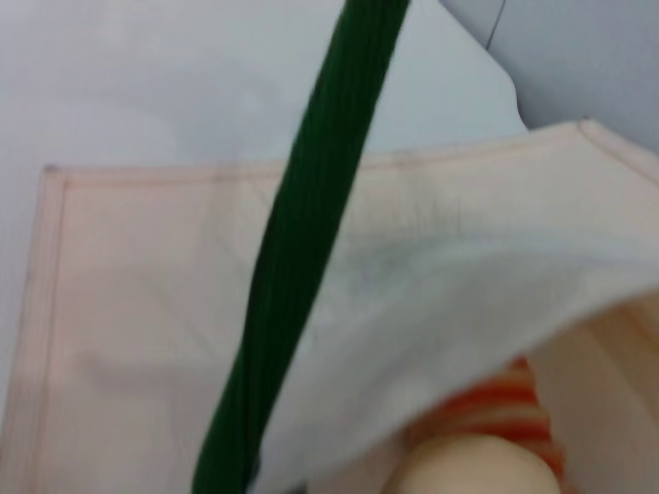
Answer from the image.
Estimate depth: the point at (x=82, y=331). In inches, please.
12 inches

Estimate how far from the lens the point at (x=128, y=355) is. In inches, please.
12 inches

What's the camera depth reading for the point at (x=23, y=343)? In inches, please.
12 inches

depth from camera for the point at (x=109, y=341)
In inches, please.
12 inches

What distance separates the point at (x=147, y=184) from the camera? In inches, please.
15 inches

I'd like to know the distance between the point at (x=147, y=184) and the point at (x=128, y=355). In inches, please.
4 inches

Report the point-to-point distance between the point at (x=82, y=331) and the point at (x=30, y=19). In inches, please.
11 inches

How far is the point at (x=54, y=24) from me, looking through this camera? In inches, please.
18 inches

